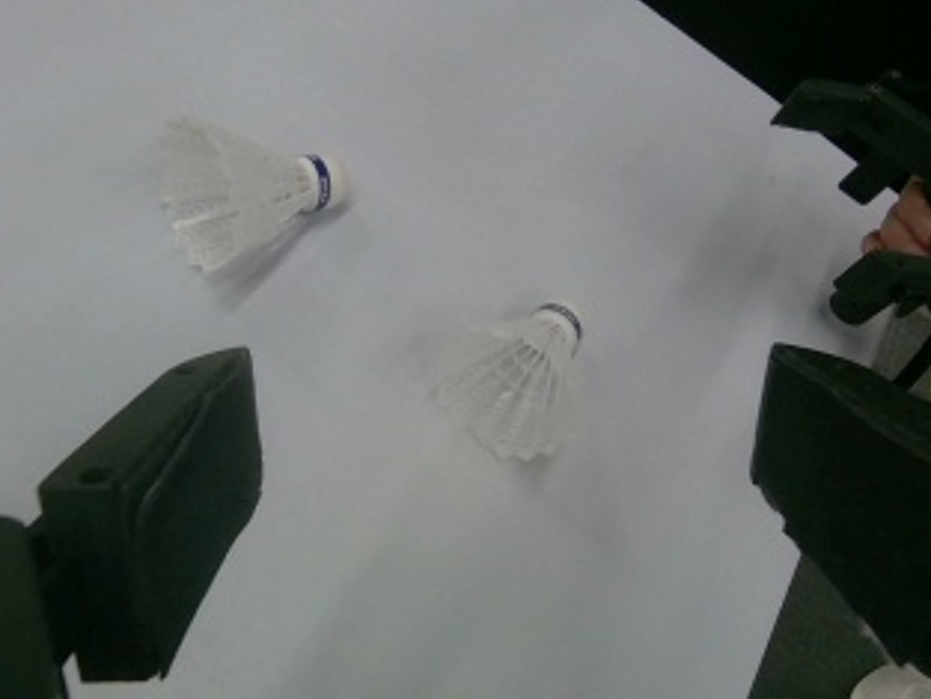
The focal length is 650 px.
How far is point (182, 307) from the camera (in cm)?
27.6
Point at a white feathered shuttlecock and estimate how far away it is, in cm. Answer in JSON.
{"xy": [239, 185], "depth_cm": 25.2}
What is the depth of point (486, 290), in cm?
32.8
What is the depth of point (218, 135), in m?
0.26
